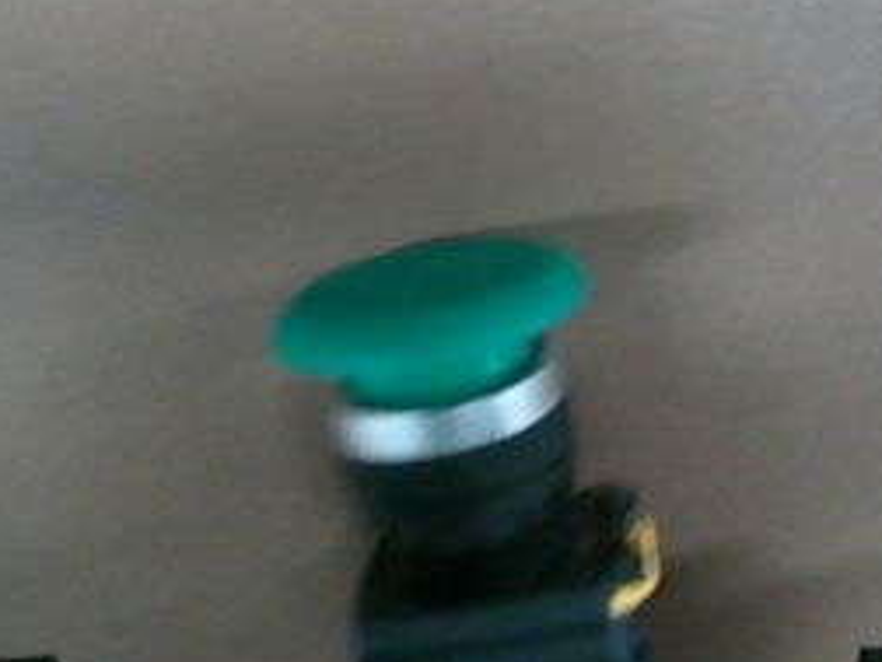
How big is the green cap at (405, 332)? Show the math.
Real size ≈ 3.8 cm
Edges: (293, 368), (587, 276)
Size in pixels = √((587 − 293)² + (368 − 276)²) = 308 px
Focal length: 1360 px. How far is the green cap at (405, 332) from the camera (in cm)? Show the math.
Distance = focal length × real size ÷ size in pixels = 1360 × 3.8 ÷ 308 = 16.8 cm
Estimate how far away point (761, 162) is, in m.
0.186
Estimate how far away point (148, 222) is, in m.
0.188
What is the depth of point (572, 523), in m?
0.175
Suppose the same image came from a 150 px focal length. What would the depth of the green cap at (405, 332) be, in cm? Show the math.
Distance = focal length × real size ÷ size in pixels = 150 × 3.8 ÷ 308 = 1.9 cm
